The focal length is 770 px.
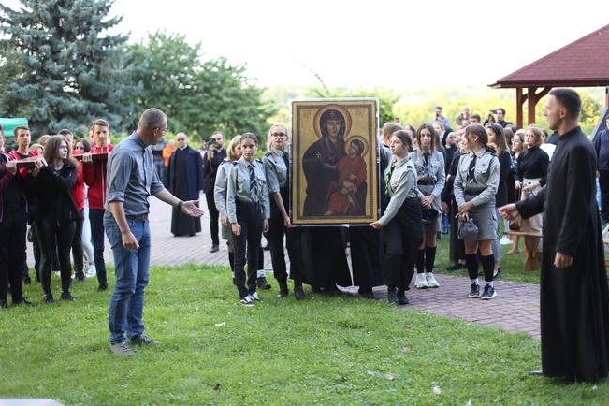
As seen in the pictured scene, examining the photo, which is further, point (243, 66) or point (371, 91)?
point (243, 66)

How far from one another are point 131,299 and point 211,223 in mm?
7194

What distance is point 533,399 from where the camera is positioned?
5.72 m

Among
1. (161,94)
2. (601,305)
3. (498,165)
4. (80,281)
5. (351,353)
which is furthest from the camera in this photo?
(161,94)

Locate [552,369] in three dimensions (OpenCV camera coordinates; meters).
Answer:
(1.93, 1.30, 6.00)

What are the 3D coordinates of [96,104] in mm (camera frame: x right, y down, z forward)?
(-10128, -4814, 37713)

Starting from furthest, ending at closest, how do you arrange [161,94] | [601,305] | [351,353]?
[161,94] > [351,353] > [601,305]

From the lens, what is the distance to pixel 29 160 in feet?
29.9

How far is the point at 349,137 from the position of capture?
938 centimetres

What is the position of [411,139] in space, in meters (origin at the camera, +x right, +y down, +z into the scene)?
(1.30, -0.77, 9.45)

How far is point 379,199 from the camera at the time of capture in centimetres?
940

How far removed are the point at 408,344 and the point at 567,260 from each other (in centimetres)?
204

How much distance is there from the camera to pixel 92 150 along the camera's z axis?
10.9 m

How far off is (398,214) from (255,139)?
1996mm

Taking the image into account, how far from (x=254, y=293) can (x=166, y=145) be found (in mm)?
29139

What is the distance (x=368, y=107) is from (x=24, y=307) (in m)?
4.90

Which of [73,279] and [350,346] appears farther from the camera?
[73,279]

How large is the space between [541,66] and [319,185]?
546 inches

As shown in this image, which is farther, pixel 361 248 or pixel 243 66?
pixel 243 66

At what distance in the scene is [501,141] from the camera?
11.7 meters

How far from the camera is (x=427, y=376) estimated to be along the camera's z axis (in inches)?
250

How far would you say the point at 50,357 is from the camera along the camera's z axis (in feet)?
24.2

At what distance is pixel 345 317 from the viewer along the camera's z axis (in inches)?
329
